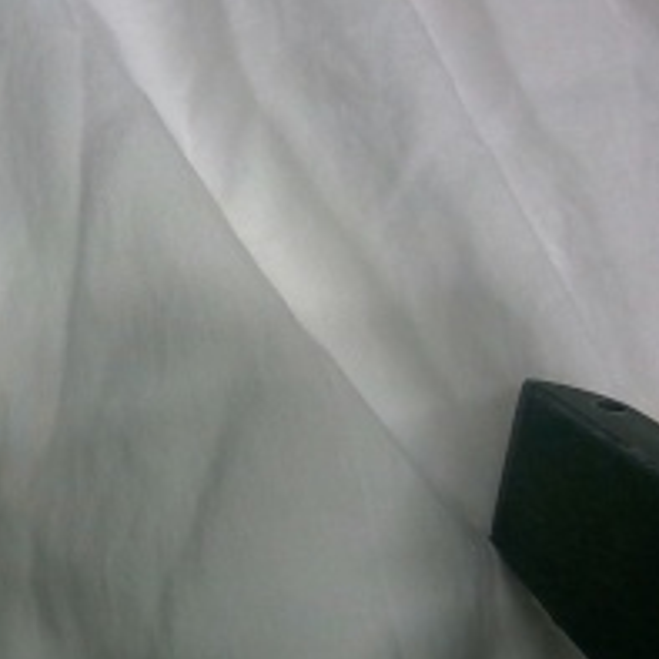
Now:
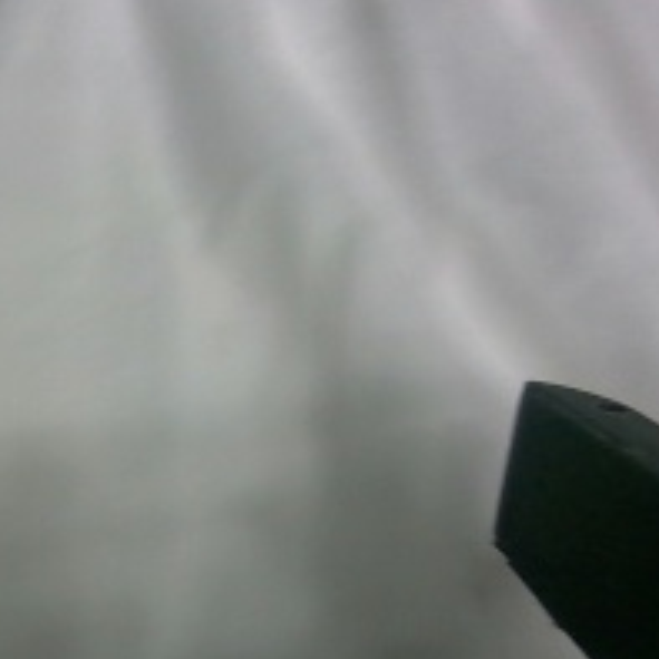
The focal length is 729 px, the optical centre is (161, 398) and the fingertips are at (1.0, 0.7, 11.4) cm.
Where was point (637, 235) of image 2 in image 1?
[455, 134]
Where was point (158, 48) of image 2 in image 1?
out of view
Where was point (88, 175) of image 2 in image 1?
out of view
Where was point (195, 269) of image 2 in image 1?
out of view
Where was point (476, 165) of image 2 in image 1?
[277, 51]
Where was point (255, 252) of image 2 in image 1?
[4, 154]
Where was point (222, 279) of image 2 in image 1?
out of view
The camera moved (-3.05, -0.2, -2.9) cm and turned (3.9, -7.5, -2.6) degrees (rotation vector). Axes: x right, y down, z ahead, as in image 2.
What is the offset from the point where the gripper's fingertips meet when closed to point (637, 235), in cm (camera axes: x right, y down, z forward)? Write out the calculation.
Same point in image 1: (455, 134)
Lens distortion: small
With the camera's turn undone = (455, 134) rotated by (-3.9, 7.5, 2.6) degrees = (576, 190)
Disparity in x = 576 - 637 = -61 px
Pixels from centre = 576 - 161 = 415 px
Depth = (focal length * move right - pixels from centre * move ahead) / disparity = (729 * (-3.05) - 415 * (-2.9)) / (-61) = (-2223.45 - (-1203.5)) / (-61) = -1019.95 / (-61) = 16.7 cm
Right of the camera = (x - centre x) * depth / focal length = (637 - 161) * 16.7 / 729 = 10.9 cm
Down from the camera = (y - centre y) * depth / focal length = (235 - 398) * 16.7 / 729 = -3.7 cm
From the fingertips = (right, down, depth) - fingertips = (10.9, -3.7, 16.7) - (1.0, 0.7, 11.4) = (9.9, -4.4, 5.3) cm
Between the fingers? no
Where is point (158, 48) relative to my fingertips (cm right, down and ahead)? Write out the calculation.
Same point in image 1: out of view, so can't triangulate
Depth by eye ≈ 21.0 cm
Right of the camera = (x - centre x) * depth / focal length = (158 - 161) * 21.0 / 729 = -0.1 cm
Down from the camera = (y - centre y) * depth / focal length = (48 - 398) * 21.0 / 729 = -10.1 cm
From the fingertips = (right, down, depth) - fingertips = (-0.1, -10.1, 21.0) - (1.0, 0.7, 11.4) = (-1.1, -10.8, 9.6) cm
Between the fingers? no
